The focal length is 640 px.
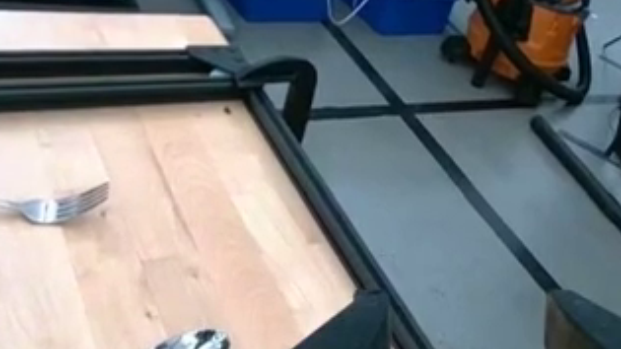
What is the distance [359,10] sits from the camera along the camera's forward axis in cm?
282.2

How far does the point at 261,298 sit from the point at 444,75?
90.90 inches

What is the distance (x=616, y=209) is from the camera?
2.132m

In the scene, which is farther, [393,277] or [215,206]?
[393,277]

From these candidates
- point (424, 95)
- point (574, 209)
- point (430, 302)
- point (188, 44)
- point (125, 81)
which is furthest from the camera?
point (424, 95)

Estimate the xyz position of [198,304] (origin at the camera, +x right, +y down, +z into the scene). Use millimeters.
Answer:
(-83, 99, 493)

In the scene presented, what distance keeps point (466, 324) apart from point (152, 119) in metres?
1.193

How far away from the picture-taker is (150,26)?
0.781 meters

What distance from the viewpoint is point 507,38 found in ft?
8.232

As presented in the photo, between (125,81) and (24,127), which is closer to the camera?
(24,127)

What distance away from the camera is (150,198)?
572 millimetres

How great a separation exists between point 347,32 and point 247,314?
2.391 metres

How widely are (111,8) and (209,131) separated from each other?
1.787m

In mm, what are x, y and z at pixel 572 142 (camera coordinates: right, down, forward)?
(1069, -130, 2475)

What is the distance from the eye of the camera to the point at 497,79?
2.726 meters

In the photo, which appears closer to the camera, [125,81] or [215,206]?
[215,206]

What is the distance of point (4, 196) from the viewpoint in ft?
1.775

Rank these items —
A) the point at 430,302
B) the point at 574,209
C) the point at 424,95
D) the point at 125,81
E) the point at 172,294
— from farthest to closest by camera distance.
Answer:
1. the point at 424,95
2. the point at 574,209
3. the point at 430,302
4. the point at 125,81
5. the point at 172,294

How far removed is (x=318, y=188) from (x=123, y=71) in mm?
251

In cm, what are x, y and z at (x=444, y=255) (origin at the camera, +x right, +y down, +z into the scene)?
(39.1, 23.5, 180.3)

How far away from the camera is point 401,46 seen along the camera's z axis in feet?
9.152

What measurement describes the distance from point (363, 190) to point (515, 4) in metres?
1.133

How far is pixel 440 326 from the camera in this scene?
1.586 meters
